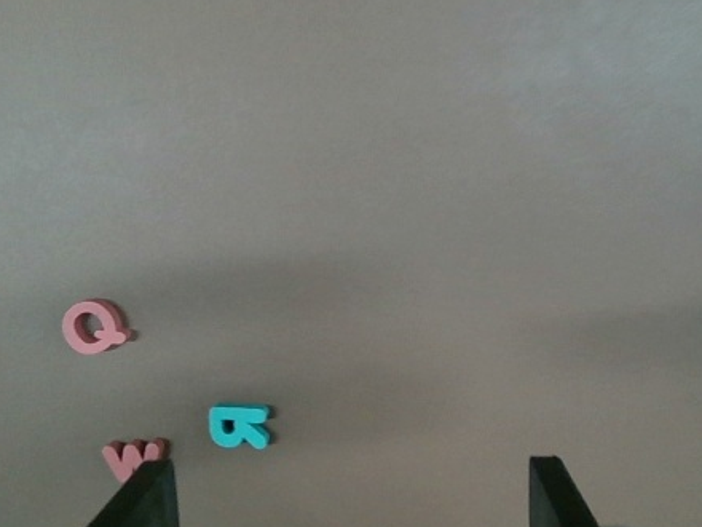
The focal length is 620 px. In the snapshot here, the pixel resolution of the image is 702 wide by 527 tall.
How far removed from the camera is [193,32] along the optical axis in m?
0.35

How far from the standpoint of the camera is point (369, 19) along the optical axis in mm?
334

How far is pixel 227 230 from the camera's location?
36.3 centimetres

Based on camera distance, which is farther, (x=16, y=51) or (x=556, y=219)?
(x=16, y=51)

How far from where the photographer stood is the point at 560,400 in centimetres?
35.4

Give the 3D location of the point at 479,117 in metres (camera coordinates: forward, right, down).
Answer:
(0.335, 0.071, -0.081)

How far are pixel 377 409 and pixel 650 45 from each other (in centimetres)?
25.6

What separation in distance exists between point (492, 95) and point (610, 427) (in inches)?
8.02

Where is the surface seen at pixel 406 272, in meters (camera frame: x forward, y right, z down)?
(0.354, 0.032, 0.005)

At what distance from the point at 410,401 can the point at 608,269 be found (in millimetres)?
137

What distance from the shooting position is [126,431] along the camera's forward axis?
1.286 ft

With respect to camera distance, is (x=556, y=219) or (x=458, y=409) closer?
(x=556, y=219)

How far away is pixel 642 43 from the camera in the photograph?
0.32m

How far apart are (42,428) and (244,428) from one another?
132 mm

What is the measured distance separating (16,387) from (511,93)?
1.134 feet

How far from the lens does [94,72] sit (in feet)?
1.18

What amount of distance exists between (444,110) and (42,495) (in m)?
0.34

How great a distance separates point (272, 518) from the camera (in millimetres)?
390

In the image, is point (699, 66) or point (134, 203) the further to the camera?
point (134, 203)

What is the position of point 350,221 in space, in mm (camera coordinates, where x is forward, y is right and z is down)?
(353, 0, -24)

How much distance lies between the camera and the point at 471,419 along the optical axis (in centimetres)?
36.3
